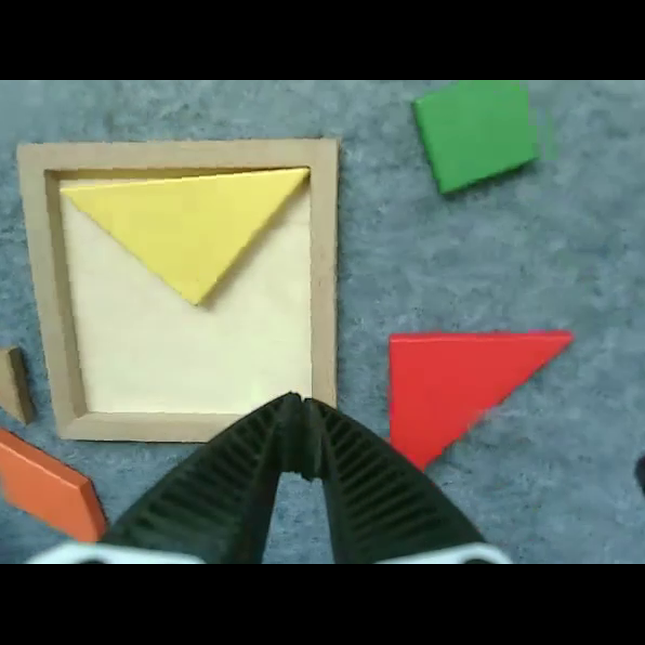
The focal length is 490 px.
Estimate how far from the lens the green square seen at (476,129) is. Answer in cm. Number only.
16.5
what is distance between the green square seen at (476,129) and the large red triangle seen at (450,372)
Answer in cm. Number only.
8.8
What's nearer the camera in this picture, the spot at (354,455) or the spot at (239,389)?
spot at (354,455)
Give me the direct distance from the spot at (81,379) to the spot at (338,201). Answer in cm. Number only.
13.4
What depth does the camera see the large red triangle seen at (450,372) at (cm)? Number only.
18.6
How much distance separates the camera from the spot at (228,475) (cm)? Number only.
9.5
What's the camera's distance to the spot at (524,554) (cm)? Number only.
21.2
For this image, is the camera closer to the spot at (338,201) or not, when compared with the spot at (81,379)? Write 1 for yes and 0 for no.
1
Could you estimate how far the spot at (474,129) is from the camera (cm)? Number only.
16.5
